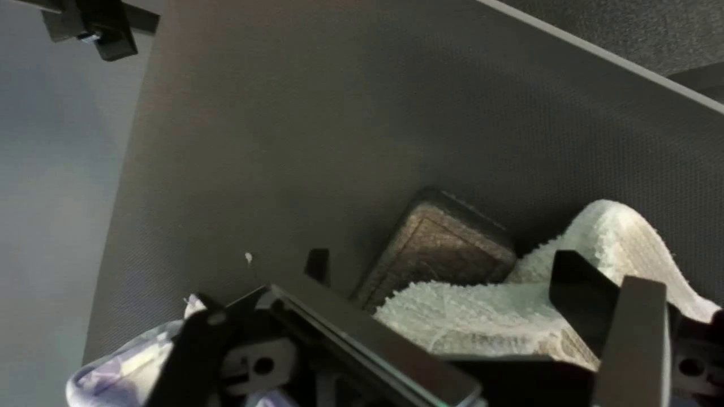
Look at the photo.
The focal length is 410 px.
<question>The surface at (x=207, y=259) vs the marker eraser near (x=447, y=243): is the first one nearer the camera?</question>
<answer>No.</answer>
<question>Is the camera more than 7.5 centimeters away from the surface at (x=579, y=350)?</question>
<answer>Yes.</answer>
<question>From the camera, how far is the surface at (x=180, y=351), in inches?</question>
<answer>Approx. 3.5 inches.</answer>
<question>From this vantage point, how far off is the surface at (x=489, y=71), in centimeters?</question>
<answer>Approx. 19.6 centimeters.</answer>
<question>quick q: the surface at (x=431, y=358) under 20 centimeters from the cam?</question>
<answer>Yes.</answer>
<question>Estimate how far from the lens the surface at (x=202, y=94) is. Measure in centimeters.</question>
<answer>Approx. 21.9 centimeters.</answer>
